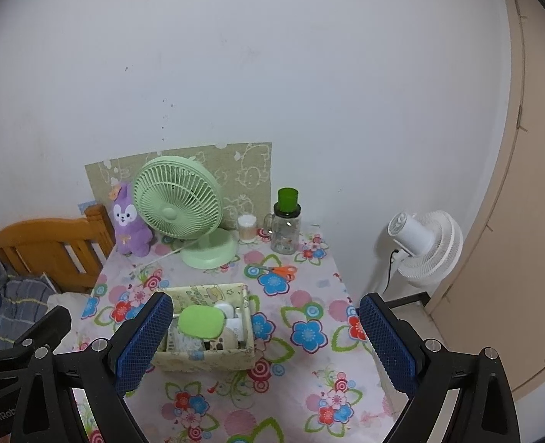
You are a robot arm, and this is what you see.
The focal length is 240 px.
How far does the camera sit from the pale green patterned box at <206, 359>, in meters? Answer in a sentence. Seen from the camera, the pale green patterned box at <206, 359> lies at a depth of 0.339 m.
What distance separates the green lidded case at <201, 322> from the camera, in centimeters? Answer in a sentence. From the lens, the green lidded case at <201, 322> is about 41.3 cm away.
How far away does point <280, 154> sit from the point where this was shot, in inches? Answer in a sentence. Point <280, 154> has a depth from the camera of 26.0 in.
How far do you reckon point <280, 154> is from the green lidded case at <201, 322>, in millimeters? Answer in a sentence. The Euclidean distance from point <280, 154> to the green lidded case at <201, 322> measures 487 mm.
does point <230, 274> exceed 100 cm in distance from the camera no
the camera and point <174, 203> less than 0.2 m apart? no
